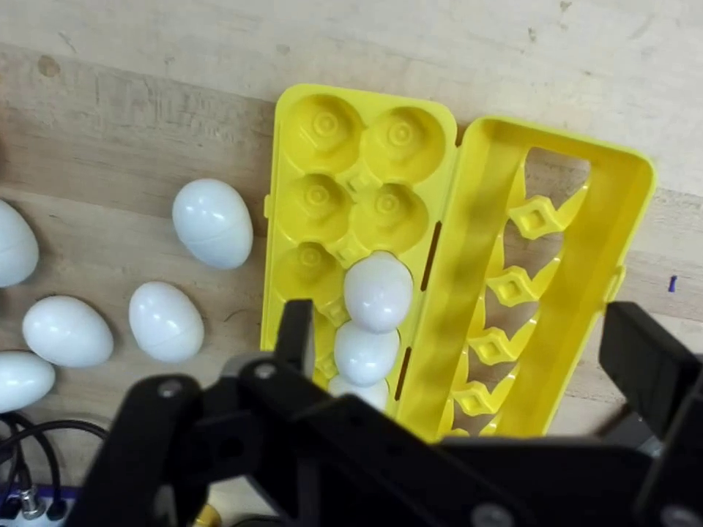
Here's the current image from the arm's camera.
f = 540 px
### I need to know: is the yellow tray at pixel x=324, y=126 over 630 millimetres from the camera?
No

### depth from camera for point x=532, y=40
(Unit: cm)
30.5 centimetres

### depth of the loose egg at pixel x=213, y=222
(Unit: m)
0.322 metres

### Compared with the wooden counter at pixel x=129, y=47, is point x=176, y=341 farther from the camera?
Yes

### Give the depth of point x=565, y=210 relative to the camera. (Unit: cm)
30.8 centimetres

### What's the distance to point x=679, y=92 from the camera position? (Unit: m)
0.317 metres

